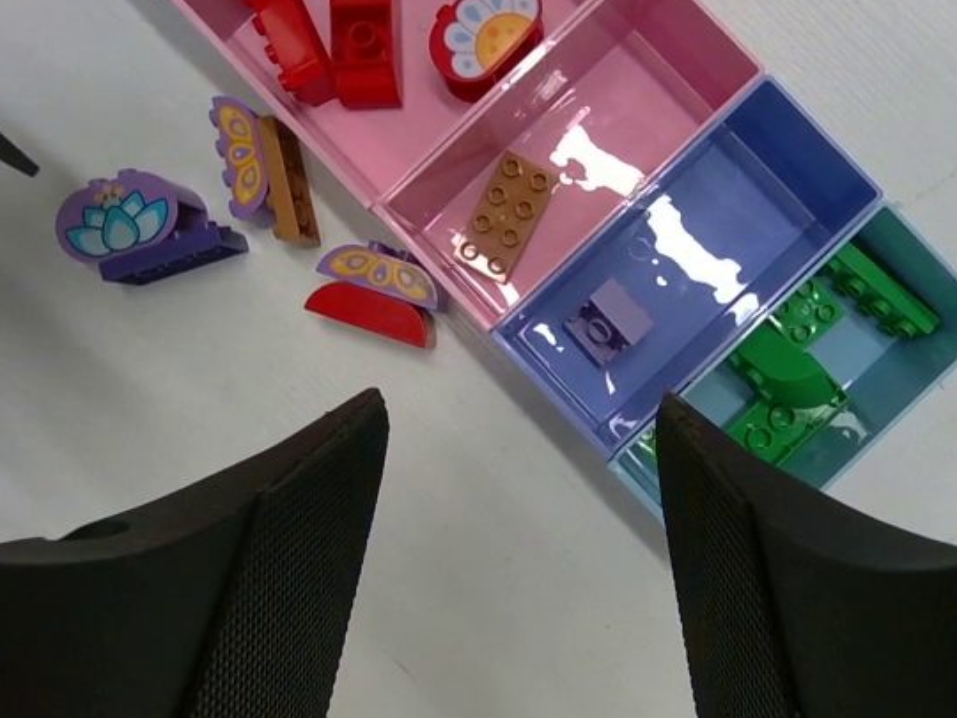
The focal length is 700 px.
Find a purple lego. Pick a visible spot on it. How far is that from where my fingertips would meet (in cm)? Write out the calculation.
Where the fingertips would meet: at (518, 407), depth ≈ 14.9 cm
Purple lego: at (608, 323), depth ≈ 34.4 cm
Ahead = object depth - fingertip depth = 34.4 - 14.9 = 19.5 cm
Right of the fingertips ≈ 3.6 cm
Down from the fingertips ≈ -2.0 cm
Straight-line distance = √(ahead² + right² + down²) = √(19.5² + 3.6² + (-2.0)²) = 19.9 cm
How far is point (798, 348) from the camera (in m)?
0.320
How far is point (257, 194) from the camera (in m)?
0.344
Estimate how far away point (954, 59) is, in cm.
37.1
